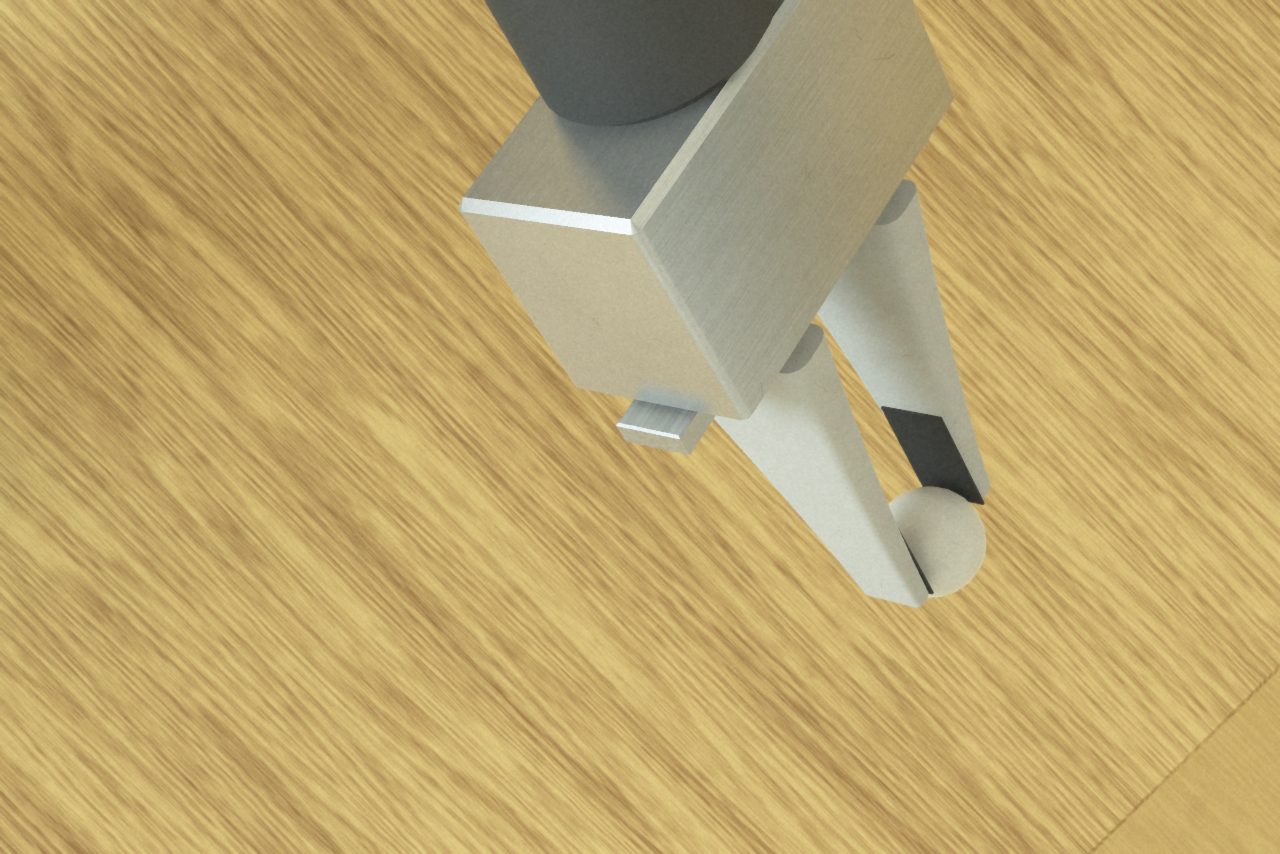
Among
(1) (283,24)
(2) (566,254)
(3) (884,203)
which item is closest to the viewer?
(2) (566,254)

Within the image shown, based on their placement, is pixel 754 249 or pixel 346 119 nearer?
pixel 754 249

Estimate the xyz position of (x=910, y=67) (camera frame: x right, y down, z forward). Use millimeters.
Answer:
(55, -73, 454)

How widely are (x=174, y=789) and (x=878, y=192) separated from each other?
0.506 m

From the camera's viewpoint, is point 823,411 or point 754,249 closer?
point 754,249

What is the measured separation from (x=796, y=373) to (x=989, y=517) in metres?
0.430

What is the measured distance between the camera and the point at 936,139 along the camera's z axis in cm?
85.9

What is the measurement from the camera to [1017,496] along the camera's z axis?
0.862 m

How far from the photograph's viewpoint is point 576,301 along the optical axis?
42.9cm

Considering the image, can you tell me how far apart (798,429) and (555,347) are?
0.183ft

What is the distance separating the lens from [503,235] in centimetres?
42.4

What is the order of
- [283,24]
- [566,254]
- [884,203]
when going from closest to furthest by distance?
[566,254]
[884,203]
[283,24]

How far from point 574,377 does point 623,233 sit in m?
0.063

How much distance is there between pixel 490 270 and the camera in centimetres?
86.0

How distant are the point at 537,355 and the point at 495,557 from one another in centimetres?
8.0

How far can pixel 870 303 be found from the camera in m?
0.491

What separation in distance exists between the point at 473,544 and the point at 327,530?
0.057 metres

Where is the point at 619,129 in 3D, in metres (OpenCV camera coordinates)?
(-0.004, -0.056, 0.417)

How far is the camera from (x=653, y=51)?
400 mm

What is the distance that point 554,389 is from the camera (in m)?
0.861

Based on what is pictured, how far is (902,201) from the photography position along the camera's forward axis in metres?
0.467

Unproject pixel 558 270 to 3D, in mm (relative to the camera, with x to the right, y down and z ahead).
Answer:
(-15, -30, 423)

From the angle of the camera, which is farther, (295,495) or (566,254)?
(295,495)
